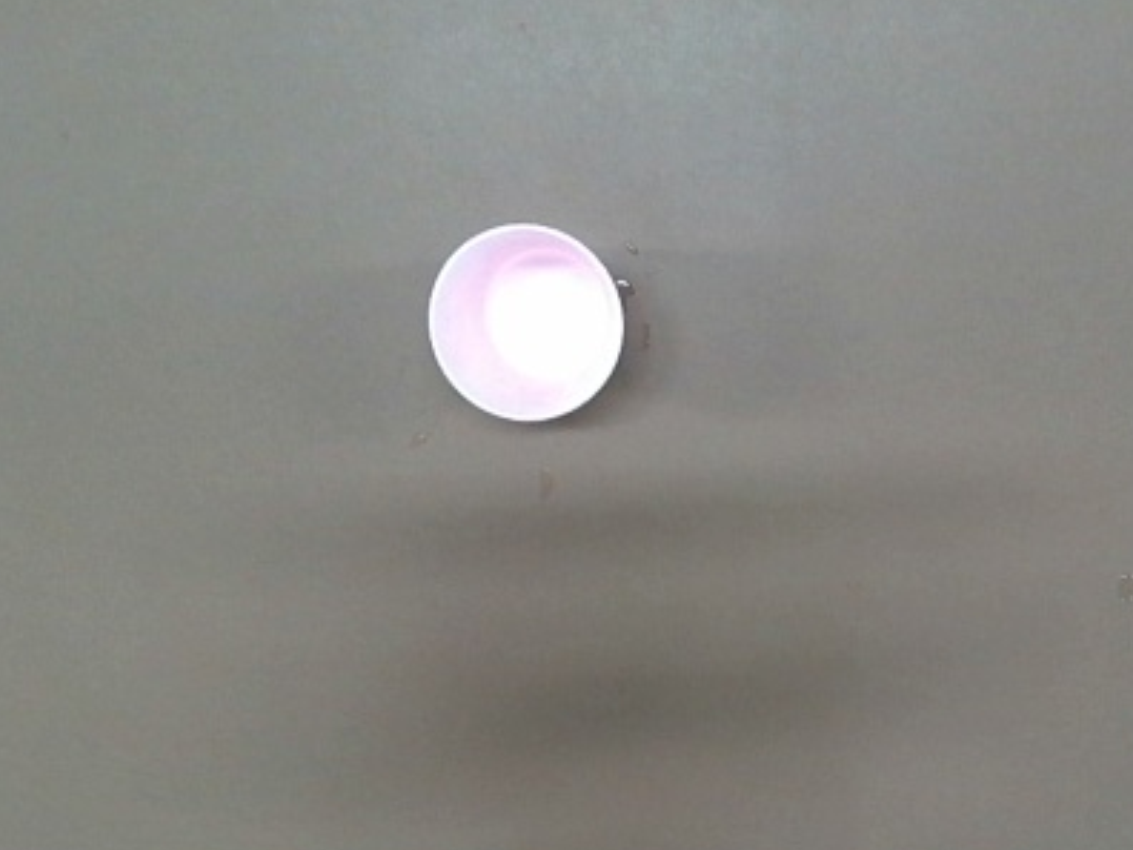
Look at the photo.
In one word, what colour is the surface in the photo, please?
Grey
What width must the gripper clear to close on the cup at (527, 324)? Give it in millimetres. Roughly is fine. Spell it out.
seventy-seven millimetres
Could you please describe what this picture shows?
A round, pale pinkish-white container like a cup, seen from above, stands on a plain grey-brown surface with a few small droplet-like spots around it.
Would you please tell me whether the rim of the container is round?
Yes, it's round.
